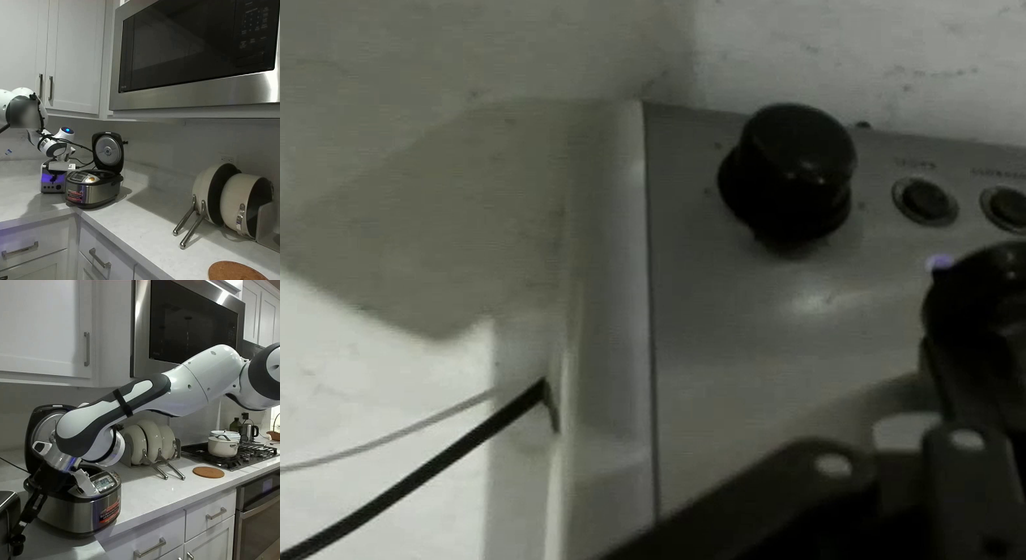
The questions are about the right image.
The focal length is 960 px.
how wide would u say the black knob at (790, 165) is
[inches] Probably around 1.1 in.
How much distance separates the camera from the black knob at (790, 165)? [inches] About 7.6 in.
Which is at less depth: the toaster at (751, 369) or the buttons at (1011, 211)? The toaster, by the look of it.
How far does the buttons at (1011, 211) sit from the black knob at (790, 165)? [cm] roughly 5.9 cm
